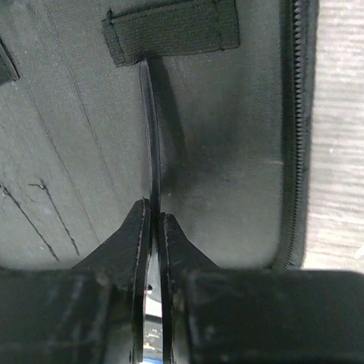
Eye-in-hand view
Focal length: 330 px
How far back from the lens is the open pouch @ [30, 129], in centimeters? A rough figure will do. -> 14 cm
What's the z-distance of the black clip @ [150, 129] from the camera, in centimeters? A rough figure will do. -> 12 cm
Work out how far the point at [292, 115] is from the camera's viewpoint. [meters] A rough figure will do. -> 0.12 m
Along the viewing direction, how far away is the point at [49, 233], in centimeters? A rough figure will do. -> 19 cm
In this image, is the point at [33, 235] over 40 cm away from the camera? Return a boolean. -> false
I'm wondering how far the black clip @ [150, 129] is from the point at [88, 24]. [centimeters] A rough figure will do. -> 4 cm
